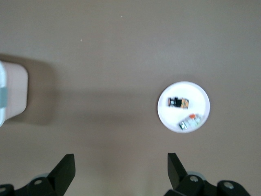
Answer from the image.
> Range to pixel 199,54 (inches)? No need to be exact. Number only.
22
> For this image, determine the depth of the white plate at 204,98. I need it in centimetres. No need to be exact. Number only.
57
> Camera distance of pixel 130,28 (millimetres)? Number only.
554
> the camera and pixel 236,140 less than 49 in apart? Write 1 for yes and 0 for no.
1
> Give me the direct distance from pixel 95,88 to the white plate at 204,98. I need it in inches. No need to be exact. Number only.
16
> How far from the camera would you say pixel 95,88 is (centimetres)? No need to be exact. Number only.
60
